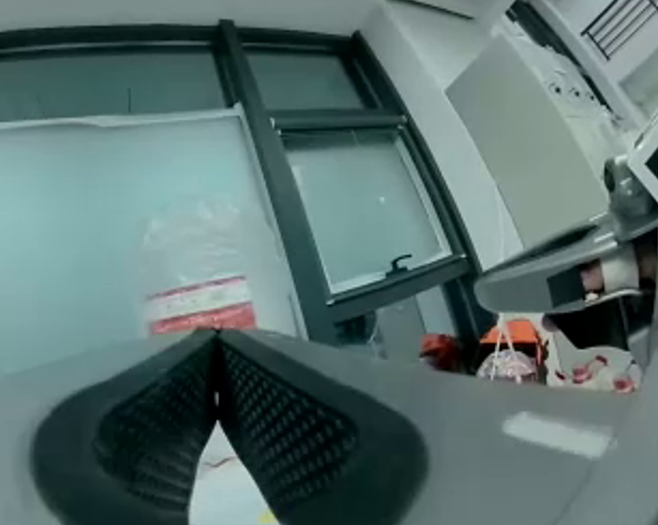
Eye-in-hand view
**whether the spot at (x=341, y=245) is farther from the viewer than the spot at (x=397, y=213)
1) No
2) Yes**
1) No

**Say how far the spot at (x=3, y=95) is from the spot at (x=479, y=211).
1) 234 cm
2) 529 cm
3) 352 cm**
1) 234 cm

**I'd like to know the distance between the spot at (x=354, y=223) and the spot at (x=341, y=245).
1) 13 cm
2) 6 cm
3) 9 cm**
1) 13 cm

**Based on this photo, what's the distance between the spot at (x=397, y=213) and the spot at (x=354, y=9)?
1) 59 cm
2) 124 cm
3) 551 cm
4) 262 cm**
2) 124 cm

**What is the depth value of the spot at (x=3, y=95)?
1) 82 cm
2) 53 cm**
1) 82 cm

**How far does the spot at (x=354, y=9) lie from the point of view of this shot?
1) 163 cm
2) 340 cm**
1) 163 cm

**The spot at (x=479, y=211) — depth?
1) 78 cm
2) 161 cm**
2) 161 cm

